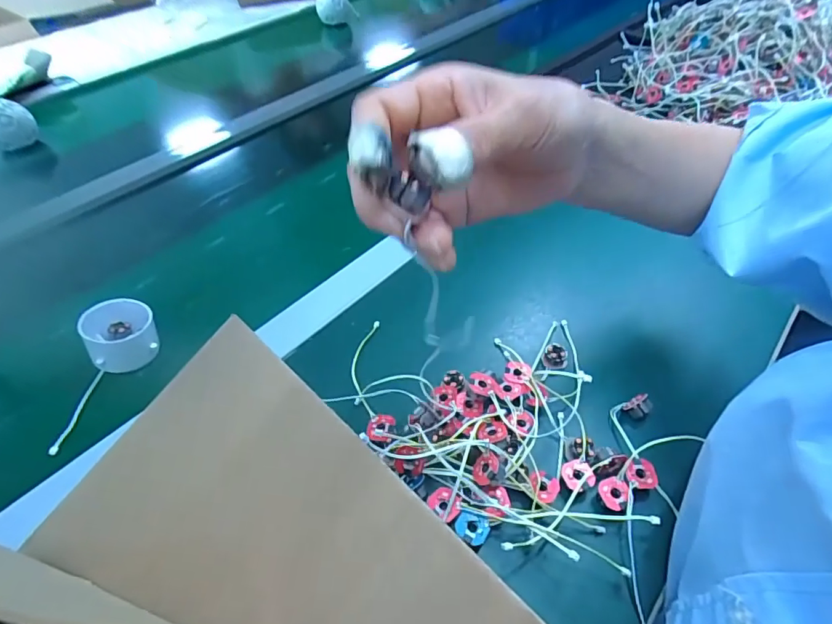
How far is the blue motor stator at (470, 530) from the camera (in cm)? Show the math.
Endpoints: (456, 518), (487, 536)
Actual span ≈ 2.2 cm
Apparent span = √((487 − 456)² + (536 − 518)²) = 36 px
Focal length ≈ 470 px
Distance = focal length × actual span / apparent span = 470 × 2.2 / 36 = 28.7 cm
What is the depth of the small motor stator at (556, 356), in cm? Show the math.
Endpoints: (554, 343), (554, 369)
Actual span ≈ 2.1 cm
Apparent span = 369 − 343 = 26 px
Distance = focal length × actual span / apparent span = 470 × 2.1 / 26 = 38.0 cm
